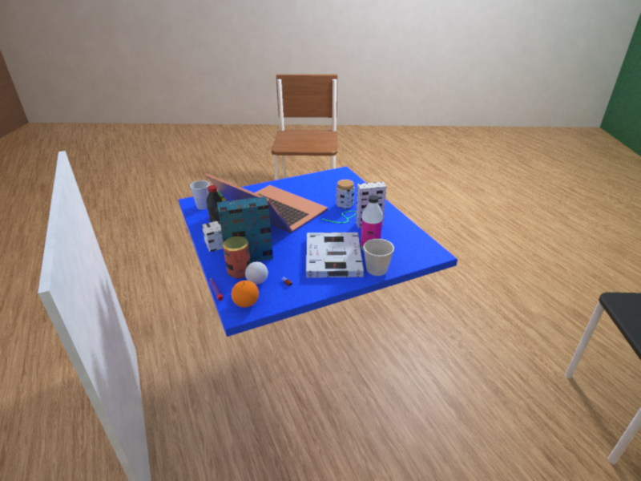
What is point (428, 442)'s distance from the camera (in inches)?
65.33

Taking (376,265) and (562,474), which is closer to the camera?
(376,265)

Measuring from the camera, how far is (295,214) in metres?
1.62

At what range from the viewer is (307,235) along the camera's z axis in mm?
1475

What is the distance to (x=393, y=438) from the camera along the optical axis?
66.02 inches

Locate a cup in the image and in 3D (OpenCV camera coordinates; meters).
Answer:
[375, 261], at (0.163, 0.063, 1.292)

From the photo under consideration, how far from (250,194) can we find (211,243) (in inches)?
8.07

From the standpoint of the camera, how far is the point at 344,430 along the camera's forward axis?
1.70 meters

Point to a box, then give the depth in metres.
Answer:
[248,224], 1.315 metres

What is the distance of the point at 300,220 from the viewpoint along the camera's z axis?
158.4 centimetres

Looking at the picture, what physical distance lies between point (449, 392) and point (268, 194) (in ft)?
3.69

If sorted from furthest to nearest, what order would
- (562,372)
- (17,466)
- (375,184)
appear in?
(562,372), (17,466), (375,184)

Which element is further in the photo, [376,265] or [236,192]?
[236,192]

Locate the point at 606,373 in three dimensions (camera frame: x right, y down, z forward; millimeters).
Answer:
(1260, 587, 1918)

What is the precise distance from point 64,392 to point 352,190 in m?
1.49

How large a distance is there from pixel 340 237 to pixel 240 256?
0.36 m

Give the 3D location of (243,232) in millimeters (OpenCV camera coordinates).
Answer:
(-235, -23, 1325)

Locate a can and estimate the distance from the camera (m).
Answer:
[236,256], 1.275 m

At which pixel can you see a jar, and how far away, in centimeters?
(345, 194), 163.2 centimeters

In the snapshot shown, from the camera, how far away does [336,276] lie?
4.345 ft

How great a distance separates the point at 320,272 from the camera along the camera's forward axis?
1.31m
